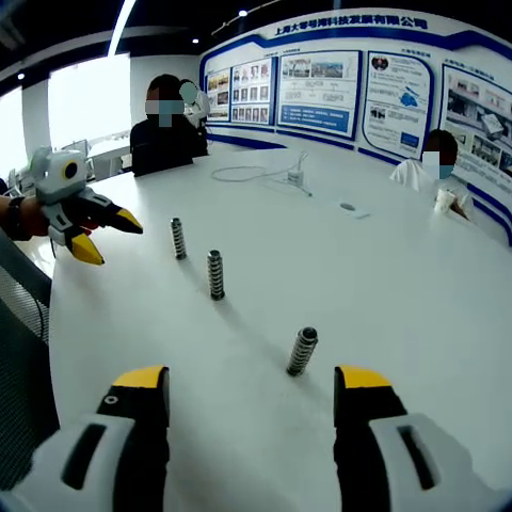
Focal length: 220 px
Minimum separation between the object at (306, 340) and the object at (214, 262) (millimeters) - 104 millimetres
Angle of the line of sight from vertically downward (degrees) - 54°
